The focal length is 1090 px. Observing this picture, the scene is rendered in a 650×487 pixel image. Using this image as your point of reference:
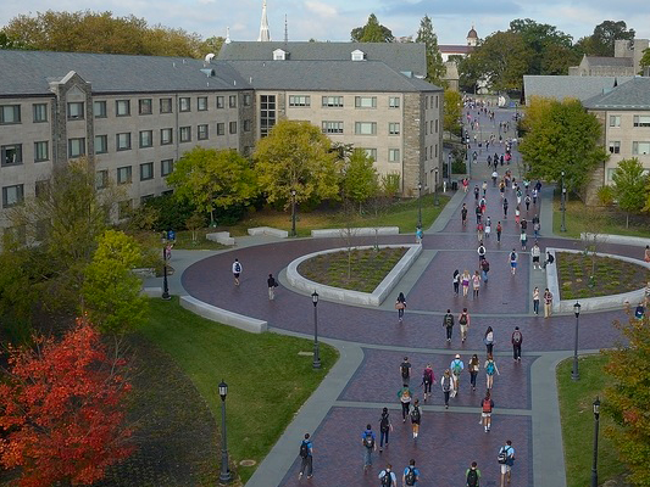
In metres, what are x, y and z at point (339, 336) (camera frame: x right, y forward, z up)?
(0.62, 44.60, -3.82)

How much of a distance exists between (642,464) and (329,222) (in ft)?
171

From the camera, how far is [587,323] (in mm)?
45986

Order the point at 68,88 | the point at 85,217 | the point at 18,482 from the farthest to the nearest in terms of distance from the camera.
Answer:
1. the point at 68,88
2. the point at 85,217
3. the point at 18,482

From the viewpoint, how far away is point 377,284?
174ft

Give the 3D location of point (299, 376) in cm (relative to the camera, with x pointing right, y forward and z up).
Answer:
(-90, 3961, -483)

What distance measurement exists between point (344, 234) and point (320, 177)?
346 inches

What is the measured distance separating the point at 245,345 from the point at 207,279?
13.4m

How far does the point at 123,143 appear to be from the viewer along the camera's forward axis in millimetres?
71685

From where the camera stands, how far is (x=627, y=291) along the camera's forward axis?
1990 inches

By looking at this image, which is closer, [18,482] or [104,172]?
[18,482]

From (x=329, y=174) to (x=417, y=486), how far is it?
158 ft

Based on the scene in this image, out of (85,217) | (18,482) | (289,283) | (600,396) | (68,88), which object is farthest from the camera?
(68,88)

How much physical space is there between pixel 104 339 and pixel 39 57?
28782 millimetres

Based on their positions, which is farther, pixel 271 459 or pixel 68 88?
pixel 68 88

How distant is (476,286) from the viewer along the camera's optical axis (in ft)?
170

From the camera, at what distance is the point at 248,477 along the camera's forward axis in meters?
30.8

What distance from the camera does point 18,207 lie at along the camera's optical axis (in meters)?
51.6

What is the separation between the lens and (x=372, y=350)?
140 ft

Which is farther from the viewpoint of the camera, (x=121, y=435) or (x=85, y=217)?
(x=85, y=217)

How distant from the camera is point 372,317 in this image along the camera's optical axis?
47.7 metres

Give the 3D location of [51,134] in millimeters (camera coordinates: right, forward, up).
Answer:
(-15512, 64212, 6245)

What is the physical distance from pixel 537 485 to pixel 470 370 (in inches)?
348
